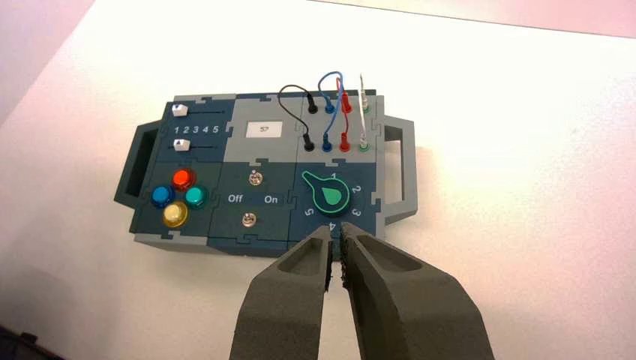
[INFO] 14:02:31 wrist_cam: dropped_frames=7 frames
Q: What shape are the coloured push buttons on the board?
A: The coloured push buttons are round.
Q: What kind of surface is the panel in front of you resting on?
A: It is resting on a plain, smooth, pale surface.
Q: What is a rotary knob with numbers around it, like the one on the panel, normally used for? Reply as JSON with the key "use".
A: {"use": "turning to select a numbered setting"}
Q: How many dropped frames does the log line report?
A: The log line reports 7 dropped frames.
Q: From the camera, how far is the green knob seen at column 328, row 197?
A: ~0.359m
Q: What's the depth to the yellow button seen at column 174, row 215?
A: ~0.395m
